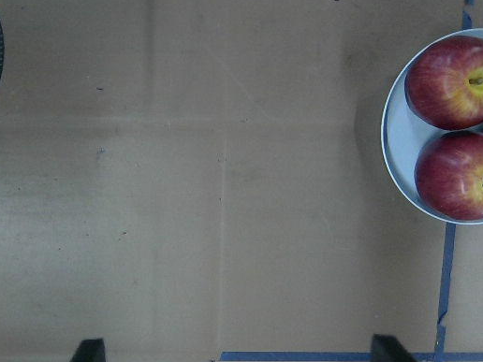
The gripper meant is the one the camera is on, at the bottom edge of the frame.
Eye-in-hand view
[request] Operator here: in the gripper camera, should I jog up or down to aim at the plate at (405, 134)?
[reply] Up
[request] Please estimate how far the apple at (454, 79) lies ahead of the gripper tips along its pointing axis. Give it in cm.
[reply] 20.7cm
[request] Do we move right or left to line up with the plate?
[reply] Right
[request] Before grasping the apple at (454, 79), what lateral and vertical alignment move is needed? Give it in cm.
[reply] 19.0cm to the right / 12.9cm up
